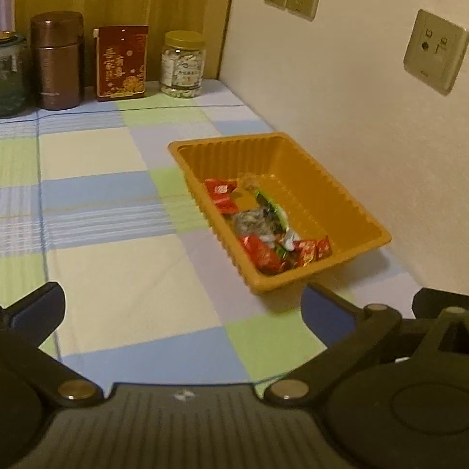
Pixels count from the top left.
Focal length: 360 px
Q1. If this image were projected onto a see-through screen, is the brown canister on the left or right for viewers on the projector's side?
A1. Left

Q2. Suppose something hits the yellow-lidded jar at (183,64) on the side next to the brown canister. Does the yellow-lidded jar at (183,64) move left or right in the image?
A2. Right

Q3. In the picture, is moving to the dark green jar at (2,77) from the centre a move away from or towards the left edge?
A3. Towards

